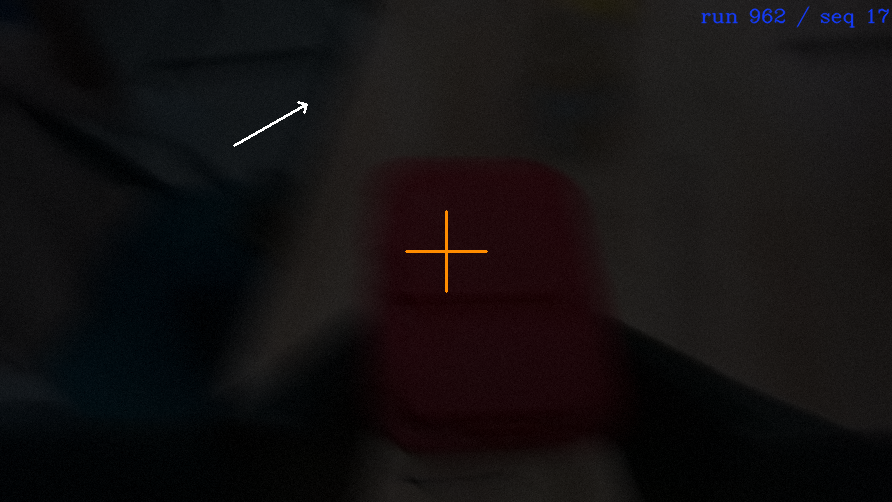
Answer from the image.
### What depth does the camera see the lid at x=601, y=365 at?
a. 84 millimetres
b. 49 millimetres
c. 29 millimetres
a. 84 millimetres

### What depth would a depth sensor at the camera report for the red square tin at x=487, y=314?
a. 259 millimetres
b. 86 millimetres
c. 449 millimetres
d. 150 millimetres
b. 86 millimetres

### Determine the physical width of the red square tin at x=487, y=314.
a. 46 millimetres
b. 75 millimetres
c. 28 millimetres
a. 46 millimetres

